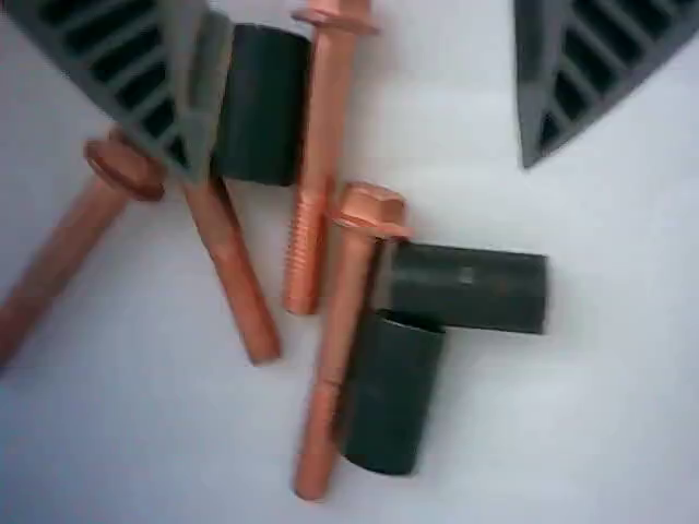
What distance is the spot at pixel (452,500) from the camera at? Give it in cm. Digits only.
24.2
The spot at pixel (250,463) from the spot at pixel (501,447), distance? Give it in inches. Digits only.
4.8
